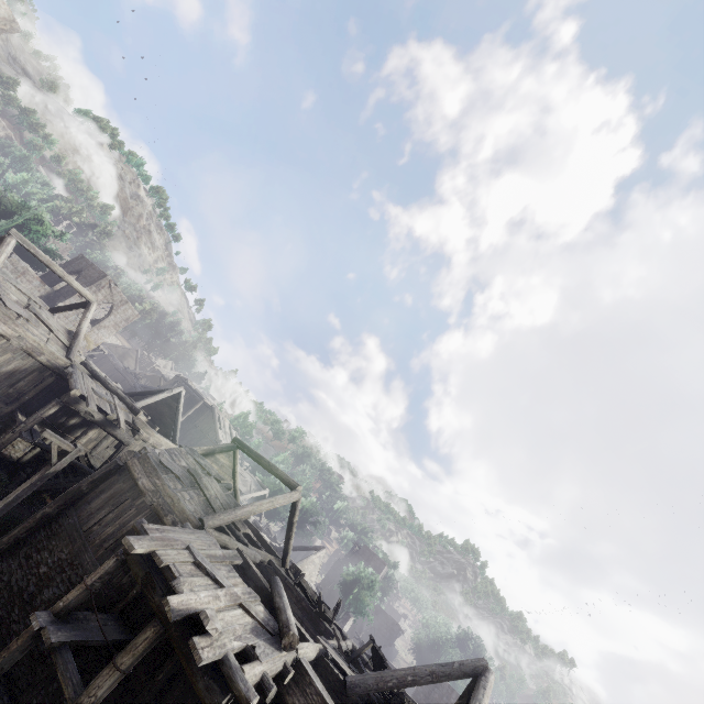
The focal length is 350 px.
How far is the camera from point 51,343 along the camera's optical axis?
17688 millimetres

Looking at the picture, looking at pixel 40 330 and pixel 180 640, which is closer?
pixel 180 640

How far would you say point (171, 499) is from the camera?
12.6m

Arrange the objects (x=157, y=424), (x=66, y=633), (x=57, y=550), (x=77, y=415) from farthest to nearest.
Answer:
(x=157, y=424) > (x=77, y=415) > (x=57, y=550) > (x=66, y=633)

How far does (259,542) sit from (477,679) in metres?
11.0

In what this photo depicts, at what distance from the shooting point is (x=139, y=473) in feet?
43.8

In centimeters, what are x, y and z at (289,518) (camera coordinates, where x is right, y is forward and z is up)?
(-295, 1673, -792)

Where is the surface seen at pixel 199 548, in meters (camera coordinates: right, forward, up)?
(-4.48, 10.34, -5.77)

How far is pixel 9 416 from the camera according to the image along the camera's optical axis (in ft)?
55.9

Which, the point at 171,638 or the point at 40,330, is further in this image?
the point at 40,330

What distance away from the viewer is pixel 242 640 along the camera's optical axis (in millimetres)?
8156

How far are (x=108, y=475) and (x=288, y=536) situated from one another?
27.5 feet

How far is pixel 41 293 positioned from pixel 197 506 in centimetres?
3222

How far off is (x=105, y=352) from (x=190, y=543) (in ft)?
123

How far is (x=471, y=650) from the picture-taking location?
5934 centimetres

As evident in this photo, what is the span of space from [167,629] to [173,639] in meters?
0.26

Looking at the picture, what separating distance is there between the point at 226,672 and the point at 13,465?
17586 millimetres

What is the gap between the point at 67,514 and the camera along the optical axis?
41.9 feet

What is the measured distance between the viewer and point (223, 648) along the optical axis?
7535mm

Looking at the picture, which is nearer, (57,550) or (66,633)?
(66,633)

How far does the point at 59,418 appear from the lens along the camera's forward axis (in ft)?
61.4

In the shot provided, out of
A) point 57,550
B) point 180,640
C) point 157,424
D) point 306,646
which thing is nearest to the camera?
point 180,640

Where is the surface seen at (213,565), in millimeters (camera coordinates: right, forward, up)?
(-3968, 10117, -6149)
